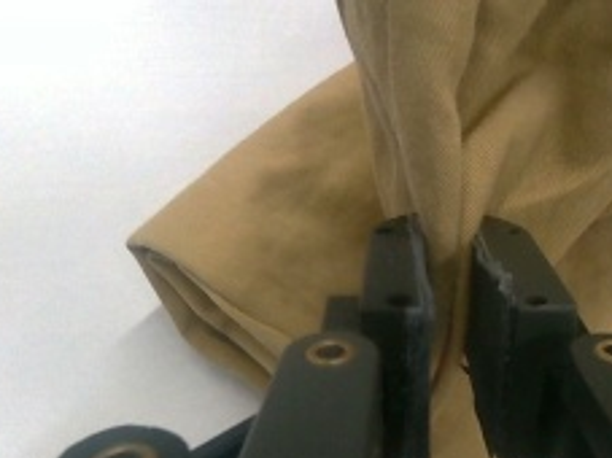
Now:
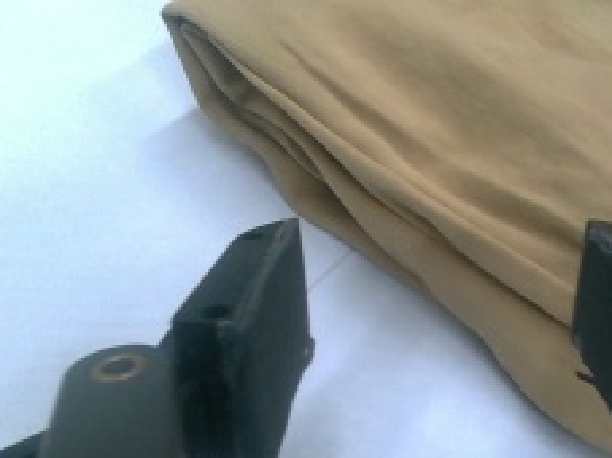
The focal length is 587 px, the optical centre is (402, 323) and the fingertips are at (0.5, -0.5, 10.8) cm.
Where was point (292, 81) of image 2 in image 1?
[267, 310]
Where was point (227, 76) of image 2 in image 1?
[204, 304]
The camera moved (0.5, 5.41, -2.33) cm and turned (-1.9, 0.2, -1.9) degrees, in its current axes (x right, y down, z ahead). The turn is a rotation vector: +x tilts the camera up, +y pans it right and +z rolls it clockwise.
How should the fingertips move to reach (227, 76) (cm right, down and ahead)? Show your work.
Match in image 1: (204, 304)
Lens distortion: small
Without the rotation = (204, 304) rotated by (1.9, -0.2, 1.9) degrees = (202, 278)
Parallax in y = 278 - 76 = 202 px
Pixels from centre = 278 - 323 = -45 px
Depth = (focal length × move down - pixels from centre × move ahead) / parallax = (587 × 5.41 - (-45) × (-2.33)) / 202 = (3175.67 - 104.85) / 202 = 3070.82 / 202 = 15.2 cm
Right of the camera = (x - centre x) × depth / focal length = (227 - 402) × 15.2 / 587 = -4.5 cm
Down from the camera = (y - centre y) × depth / focal length = (76 - 323) × 15.2 / 587 = -6.4 cm
From the fingertips = (right, down, depth) - fingertips = (-4.5, -6.4, 15.2) - (0.5, -0.5, 10.8) = (-5.0, -5.9, 4.4) cm
Would the fingertips close on that exact spot? no
